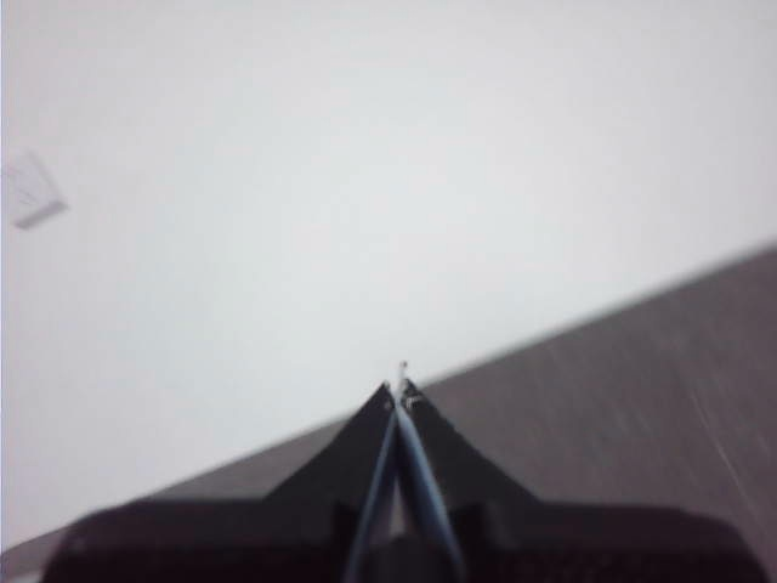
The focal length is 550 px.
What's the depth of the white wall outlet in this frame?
The distance from the camera to the white wall outlet is 0.821 m.
